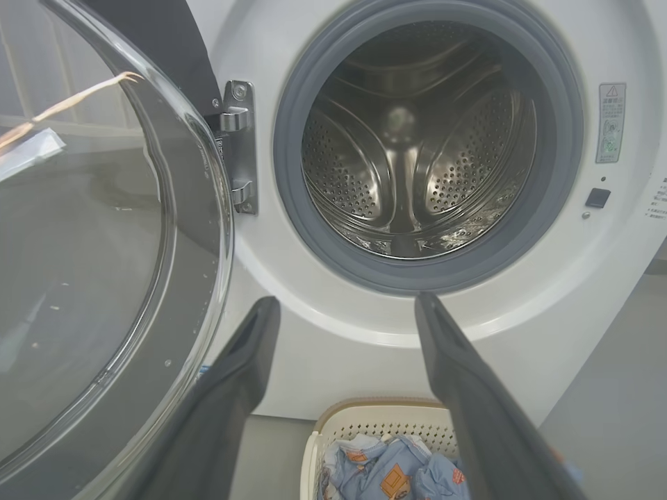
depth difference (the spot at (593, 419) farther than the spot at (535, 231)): 26 cm
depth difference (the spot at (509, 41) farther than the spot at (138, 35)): 8 cm
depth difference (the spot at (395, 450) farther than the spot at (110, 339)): 21 cm
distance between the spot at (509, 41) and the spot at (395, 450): 51 cm
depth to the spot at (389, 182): 71 cm
